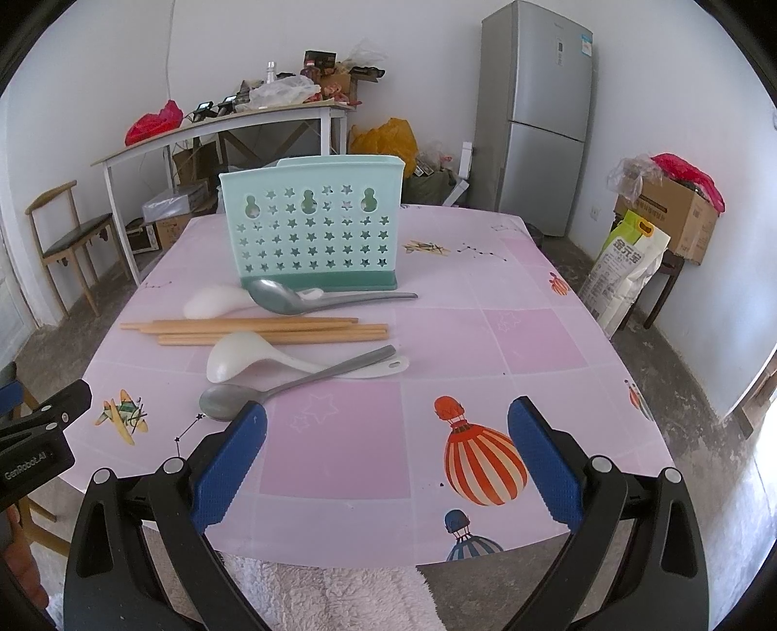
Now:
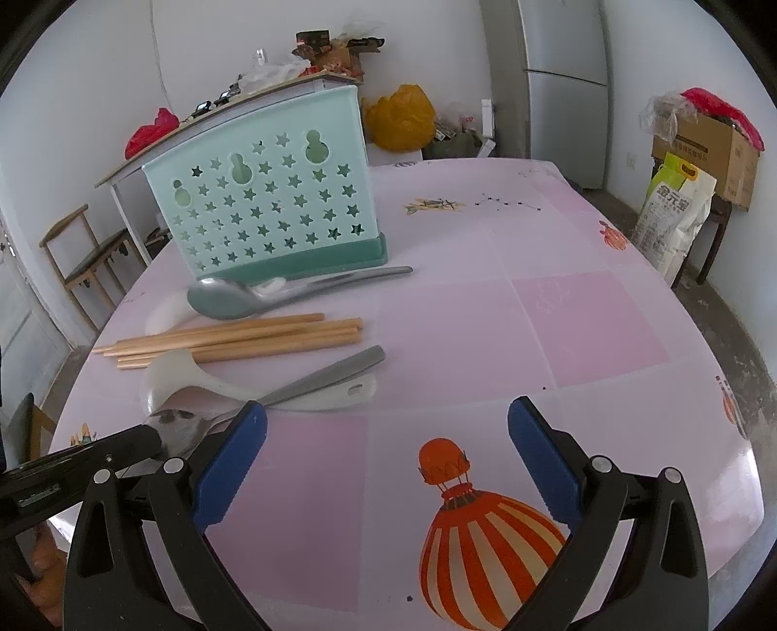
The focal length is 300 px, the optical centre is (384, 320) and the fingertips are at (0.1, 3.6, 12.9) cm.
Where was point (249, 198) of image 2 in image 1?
[309, 225]
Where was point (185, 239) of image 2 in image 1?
[242, 244]
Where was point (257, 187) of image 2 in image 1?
[318, 218]
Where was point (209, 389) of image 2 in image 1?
[281, 362]
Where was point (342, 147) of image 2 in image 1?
[387, 204]
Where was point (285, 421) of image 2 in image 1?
[344, 385]
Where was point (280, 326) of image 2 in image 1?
[327, 323]
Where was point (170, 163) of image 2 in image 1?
[247, 180]
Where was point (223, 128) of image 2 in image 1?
[302, 167]
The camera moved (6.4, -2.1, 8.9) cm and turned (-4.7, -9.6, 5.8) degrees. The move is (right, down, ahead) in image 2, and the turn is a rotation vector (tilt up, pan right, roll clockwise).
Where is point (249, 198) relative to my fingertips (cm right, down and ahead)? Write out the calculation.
In image 1: (309, 225)
Lens distortion: too large to triangulate
Depth by eye ≈ 20.1 cm
Right of the camera ≈ -10.5 cm
Down from the camera ≈ -9.4 cm
From the fingertips = (right, down, depth) - fingertips = (-10.5, -9.4, 20.1) - (0.1, 3.6, 12.9) = (-10.6, -13.0, 7.2) cm
Between the fingers? no
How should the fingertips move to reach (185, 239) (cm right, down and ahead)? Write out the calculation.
In image 1: (242, 244)
Lens distortion: too large to triangulate
Depth by eye ≈ 21.2 cm
Right of the camera ≈ -17.4 cm
Down from the camera ≈ -7.1 cm
From the fingertips = (right, down, depth) - fingertips = (-17.4, -7.1, 21.2) - (0.1, 3.6, 12.9) = (-17.5, -10.7, 8.3) cm
Between the fingers? no
